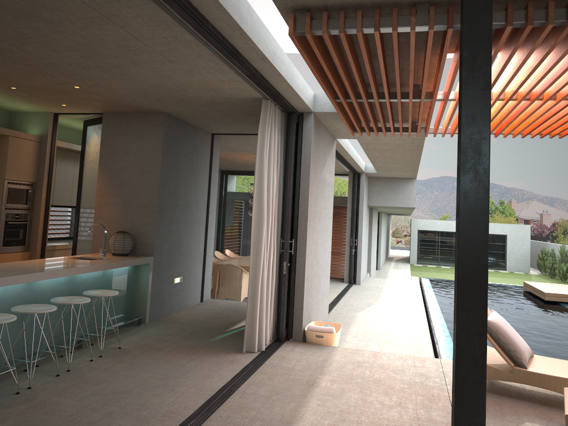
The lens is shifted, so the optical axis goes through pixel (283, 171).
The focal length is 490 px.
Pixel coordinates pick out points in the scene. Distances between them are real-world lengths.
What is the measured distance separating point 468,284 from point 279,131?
4.46 meters

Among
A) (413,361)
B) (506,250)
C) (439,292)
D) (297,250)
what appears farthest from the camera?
(506,250)

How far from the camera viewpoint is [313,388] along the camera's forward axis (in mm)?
4586

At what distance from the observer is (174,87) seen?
18.3ft

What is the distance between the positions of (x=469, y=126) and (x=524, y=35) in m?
1.28

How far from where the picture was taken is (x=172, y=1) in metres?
3.17

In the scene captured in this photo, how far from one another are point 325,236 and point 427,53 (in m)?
4.77

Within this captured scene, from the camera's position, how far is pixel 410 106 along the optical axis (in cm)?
504

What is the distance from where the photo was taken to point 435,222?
1188 inches

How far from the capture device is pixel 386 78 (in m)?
4.20

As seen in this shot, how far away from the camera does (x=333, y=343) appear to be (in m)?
6.18

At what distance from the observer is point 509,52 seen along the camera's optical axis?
340cm

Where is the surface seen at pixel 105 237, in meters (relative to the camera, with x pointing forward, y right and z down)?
(6.15, -2.24, 0.82)

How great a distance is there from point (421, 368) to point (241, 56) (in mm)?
3858

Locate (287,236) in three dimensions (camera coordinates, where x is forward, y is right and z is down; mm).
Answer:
(6220, 39, 814)

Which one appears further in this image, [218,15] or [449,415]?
[449,415]

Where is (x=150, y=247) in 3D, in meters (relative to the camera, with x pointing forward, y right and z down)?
(6.86, -1.87, 1.05)

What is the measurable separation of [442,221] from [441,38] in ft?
92.1

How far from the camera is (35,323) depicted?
4909 mm

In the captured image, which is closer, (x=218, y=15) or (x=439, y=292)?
(x=218, y=15)

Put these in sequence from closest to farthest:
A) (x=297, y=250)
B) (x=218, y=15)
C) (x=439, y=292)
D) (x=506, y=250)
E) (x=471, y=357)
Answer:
1. (x=471, y=357)
2. (x=218, y=15)
3. (x=297, y=250)
4. (x=439, y=292)
5. (x=506, y=250)

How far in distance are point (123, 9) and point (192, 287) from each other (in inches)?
220

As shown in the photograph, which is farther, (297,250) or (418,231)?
(418,231)
